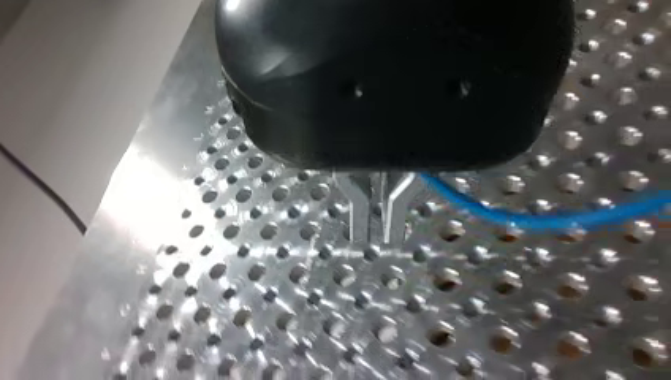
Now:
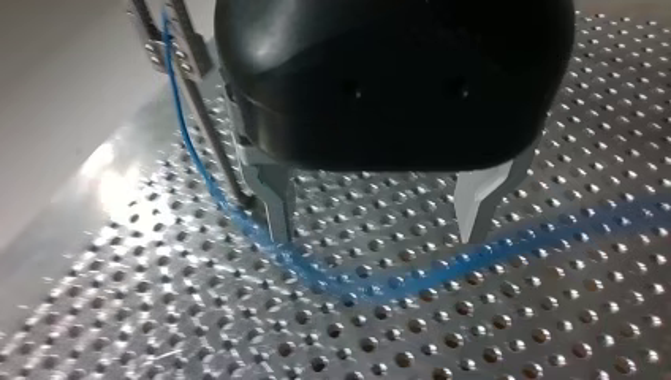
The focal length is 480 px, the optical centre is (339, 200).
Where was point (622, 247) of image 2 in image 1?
out of view
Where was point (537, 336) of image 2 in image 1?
out of view
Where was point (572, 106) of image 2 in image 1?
out of view
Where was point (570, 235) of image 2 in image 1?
out of view
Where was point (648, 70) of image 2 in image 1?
out of view
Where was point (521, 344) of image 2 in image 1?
out of view
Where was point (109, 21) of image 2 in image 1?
out of view
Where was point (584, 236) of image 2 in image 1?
out of view
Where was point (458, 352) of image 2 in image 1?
out of view
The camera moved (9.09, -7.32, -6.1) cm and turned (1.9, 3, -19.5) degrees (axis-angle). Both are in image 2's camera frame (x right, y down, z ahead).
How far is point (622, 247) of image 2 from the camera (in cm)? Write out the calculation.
Same point in image 1: out of view, so can't triangulate
Depth by eye ≈ 27.8 cm
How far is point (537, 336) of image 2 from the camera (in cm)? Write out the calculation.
Same point in image 1: out of view, so can't triangulate
Depth by eye ≈ 25.1 cm
